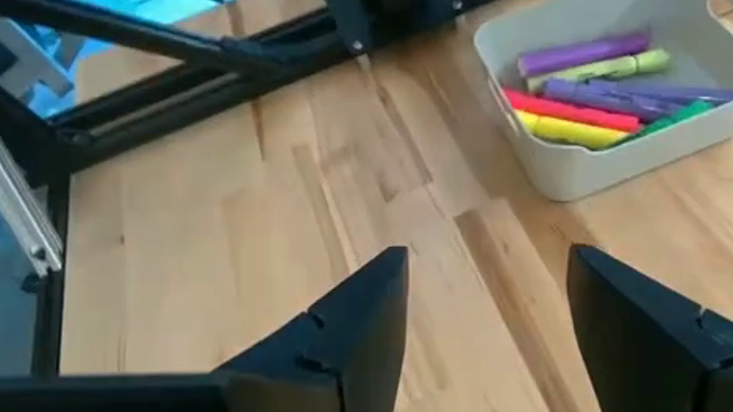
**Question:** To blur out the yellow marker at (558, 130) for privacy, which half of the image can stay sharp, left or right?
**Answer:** left

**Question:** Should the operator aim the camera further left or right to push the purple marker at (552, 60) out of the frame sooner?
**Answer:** left

